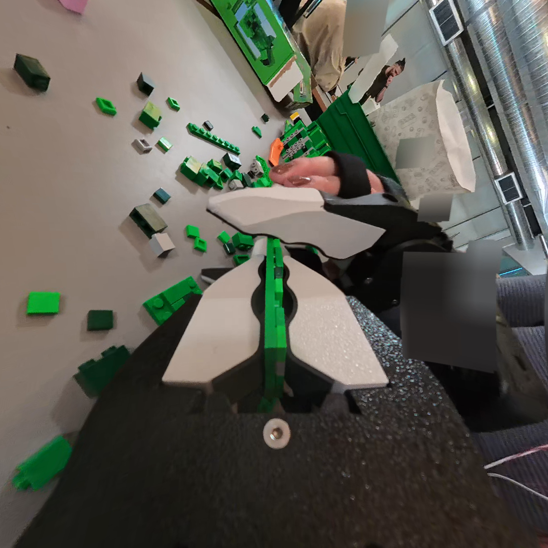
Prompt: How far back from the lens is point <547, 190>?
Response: 3960 millimeters

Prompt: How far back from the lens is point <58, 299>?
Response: 86 millimeters

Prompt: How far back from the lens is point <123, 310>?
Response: 105 millimeters

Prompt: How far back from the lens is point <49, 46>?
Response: 130 millimeters

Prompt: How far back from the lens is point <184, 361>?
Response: 69 millimeters

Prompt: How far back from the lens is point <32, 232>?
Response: 91 millimeters

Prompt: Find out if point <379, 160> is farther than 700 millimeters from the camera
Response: nope

